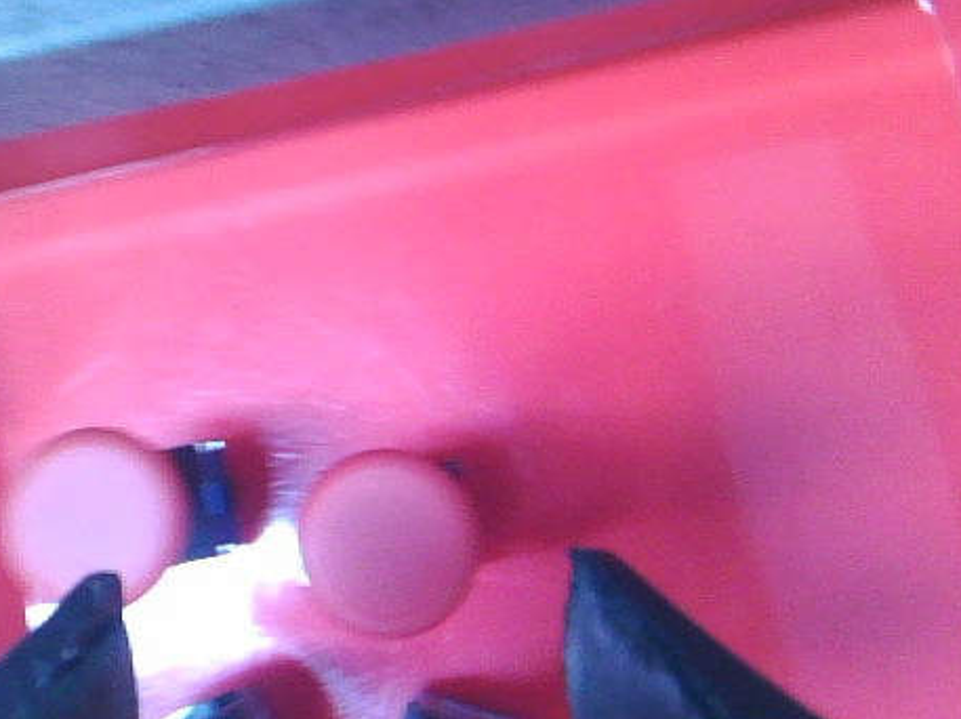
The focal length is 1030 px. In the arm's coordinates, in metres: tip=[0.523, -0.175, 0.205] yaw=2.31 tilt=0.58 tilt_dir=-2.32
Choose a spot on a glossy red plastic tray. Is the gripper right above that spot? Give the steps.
Glossy red plastic tray: pixel (684, 284)
Spot straight below the gripper: (388, 620)
Offset right in the picture ≈ 0.082 m
Offset up in the picture ≈ 0.087 m
Picture right, in the arm's axes = (cos(yaw), sin(yaw)) = (cos(2.31), sin(2.31)) = (-0.674, 0.739)
Picture up, in the arm's axes = (-sin(yaw), cos(yaw)) = (-0.739, -0.674)
Move = offset right × picture right + offset up × picture up = 0.082 × (-0.674, 0.739) + 0.087 × (-0.739, -0.674) = (-0.120, 0.002) m
Target = tip + move = (0.523, -0.175) + (-0.120, 0.002) = (0.403, -0.173) m
Distance to move = √((-0.120)² + 0.002²) = 0.120 m
Lined up (within 0.02 m)? 0.120 ≥ 0.02, so no
